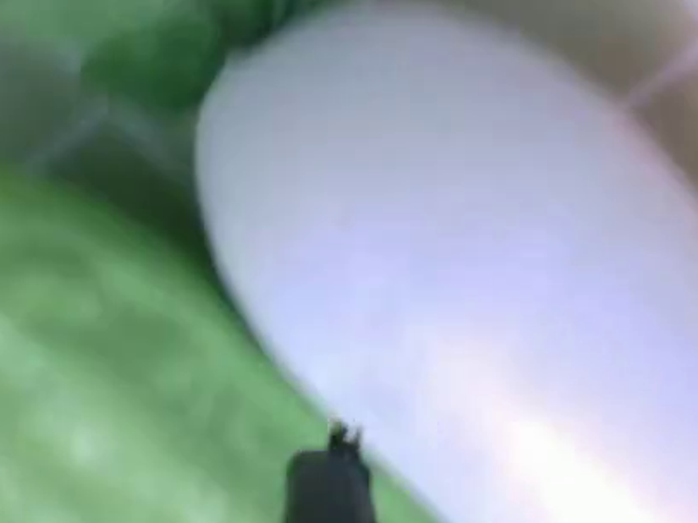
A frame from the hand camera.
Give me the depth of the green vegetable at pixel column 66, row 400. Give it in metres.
0.20 metres, roughly.

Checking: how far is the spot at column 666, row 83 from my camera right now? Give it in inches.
It's about 10 inches away.

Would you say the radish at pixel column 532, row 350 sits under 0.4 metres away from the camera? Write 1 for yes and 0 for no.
1

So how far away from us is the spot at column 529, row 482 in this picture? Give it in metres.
Roughly 0.20 metres from the viewpoint.

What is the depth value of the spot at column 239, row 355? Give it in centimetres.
21 centimetres or so.

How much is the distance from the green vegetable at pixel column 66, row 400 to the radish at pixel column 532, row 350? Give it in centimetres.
6 centimetres or so.

